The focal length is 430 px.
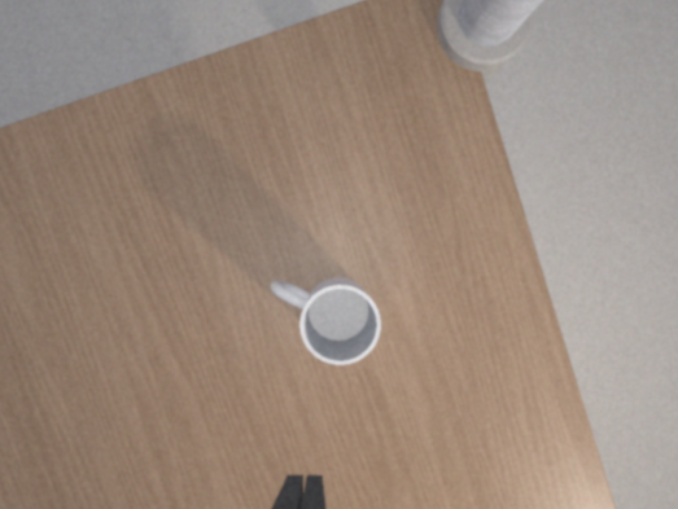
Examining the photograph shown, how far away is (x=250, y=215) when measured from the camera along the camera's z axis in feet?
1.47

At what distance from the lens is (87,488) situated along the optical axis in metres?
0.45

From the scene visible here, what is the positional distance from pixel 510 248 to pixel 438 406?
0.18 meters

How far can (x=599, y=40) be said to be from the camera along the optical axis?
4.407 feet

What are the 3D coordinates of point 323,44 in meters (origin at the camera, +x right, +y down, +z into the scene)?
(-0.016, -0.210, 0.447)

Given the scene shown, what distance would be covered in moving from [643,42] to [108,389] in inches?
65.24

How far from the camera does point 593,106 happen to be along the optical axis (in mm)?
1347

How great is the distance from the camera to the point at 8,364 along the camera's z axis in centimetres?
44.6

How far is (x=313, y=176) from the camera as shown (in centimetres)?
44.9

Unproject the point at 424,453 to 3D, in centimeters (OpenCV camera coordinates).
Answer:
(9.2, 21.5, 45.8)

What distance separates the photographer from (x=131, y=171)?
0.45m

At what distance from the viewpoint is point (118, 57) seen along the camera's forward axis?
1312mm

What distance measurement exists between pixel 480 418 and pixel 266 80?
0.42 meters

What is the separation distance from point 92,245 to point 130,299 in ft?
0.22
